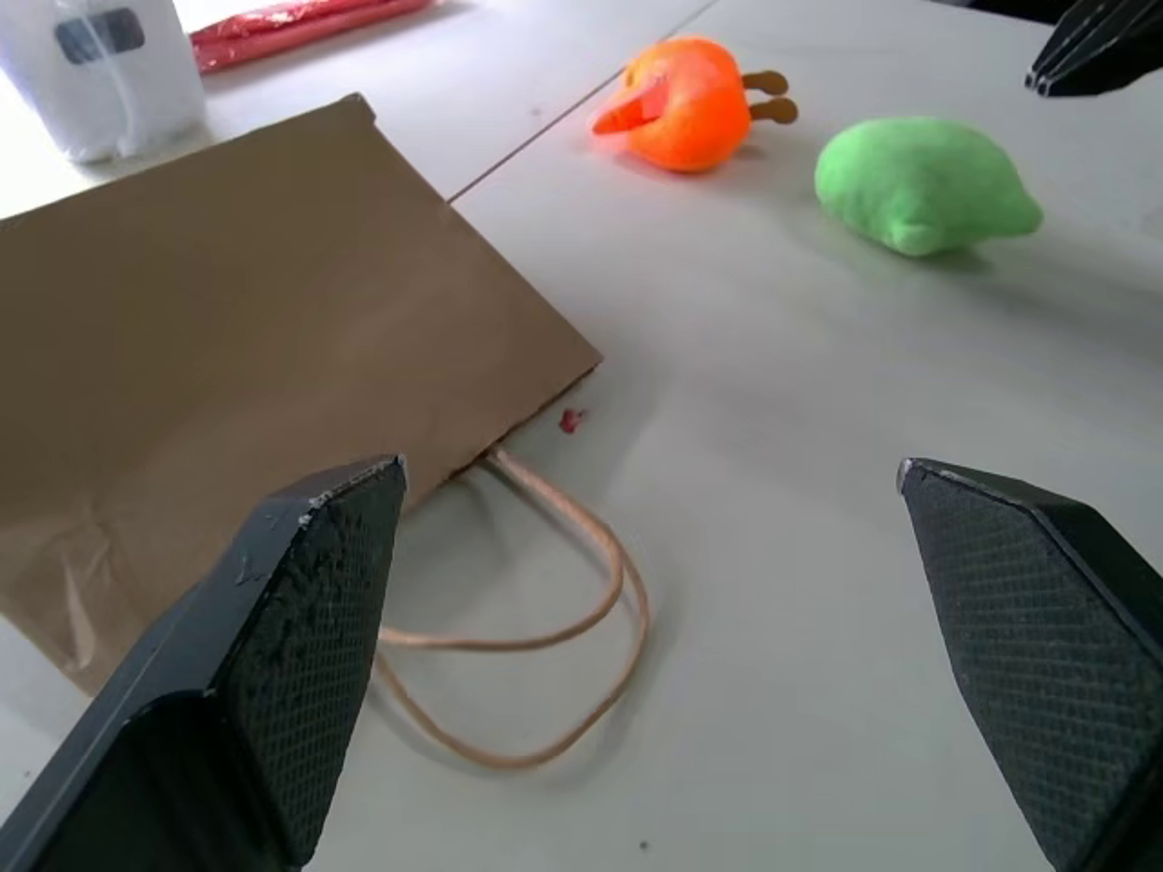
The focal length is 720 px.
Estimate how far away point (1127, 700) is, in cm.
6.0
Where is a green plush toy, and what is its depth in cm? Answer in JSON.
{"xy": [924, 184], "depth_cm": 33.5}
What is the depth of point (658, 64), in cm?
40.8
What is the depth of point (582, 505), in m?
0.252
